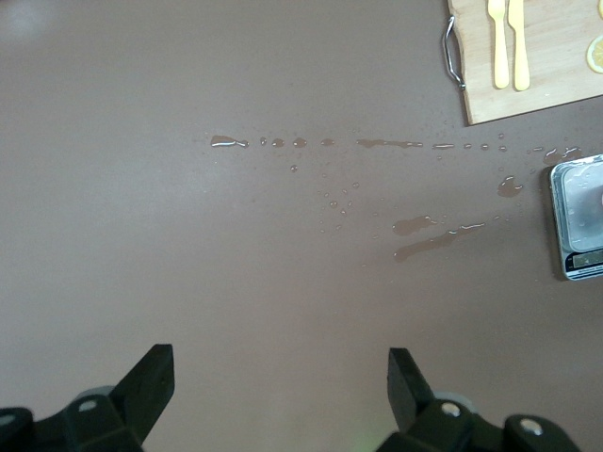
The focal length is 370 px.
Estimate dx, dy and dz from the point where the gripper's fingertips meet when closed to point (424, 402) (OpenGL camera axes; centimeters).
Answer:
(4.8, 0.8, 5.0)

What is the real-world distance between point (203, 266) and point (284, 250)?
0.147 m

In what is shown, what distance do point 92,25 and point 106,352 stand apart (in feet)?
1.872

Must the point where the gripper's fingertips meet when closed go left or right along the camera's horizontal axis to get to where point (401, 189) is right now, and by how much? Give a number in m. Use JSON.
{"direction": "right", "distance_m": 0.178}

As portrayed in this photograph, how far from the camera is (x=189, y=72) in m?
0.605

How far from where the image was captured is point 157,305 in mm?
660

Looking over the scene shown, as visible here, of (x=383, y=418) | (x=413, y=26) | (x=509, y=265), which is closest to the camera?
(x=413, y=26)

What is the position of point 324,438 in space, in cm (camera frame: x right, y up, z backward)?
(3.8, -39.7, -69.1)

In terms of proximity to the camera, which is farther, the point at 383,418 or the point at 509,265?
the point at 383,418

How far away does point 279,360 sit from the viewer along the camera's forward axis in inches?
26.45

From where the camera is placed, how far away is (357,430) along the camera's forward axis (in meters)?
0.688

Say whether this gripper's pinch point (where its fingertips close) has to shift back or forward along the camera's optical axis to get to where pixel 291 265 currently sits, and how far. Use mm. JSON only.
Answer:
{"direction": "forward", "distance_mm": 483}

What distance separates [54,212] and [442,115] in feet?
2.272

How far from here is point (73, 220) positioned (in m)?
0.641

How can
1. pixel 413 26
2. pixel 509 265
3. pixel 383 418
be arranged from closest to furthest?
pixel 413 26
pixel 509 265
pixel 383 418

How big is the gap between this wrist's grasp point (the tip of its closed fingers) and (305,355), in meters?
0.533

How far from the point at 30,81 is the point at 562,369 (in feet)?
3.499

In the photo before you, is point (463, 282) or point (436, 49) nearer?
point (436, 49)

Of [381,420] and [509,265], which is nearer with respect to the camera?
[509,265]

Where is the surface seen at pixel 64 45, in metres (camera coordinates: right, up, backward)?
(-0.399, 0.307, -0.602)

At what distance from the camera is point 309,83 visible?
605 mm

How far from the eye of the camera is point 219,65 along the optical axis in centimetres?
60.3

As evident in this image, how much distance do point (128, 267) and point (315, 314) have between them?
34.5 cm

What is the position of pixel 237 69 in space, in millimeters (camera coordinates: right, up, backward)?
(-110, 267, -603)

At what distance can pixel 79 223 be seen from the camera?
642 millimetres

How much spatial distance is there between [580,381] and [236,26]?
876 millimetres

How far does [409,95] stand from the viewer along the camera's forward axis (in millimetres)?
605
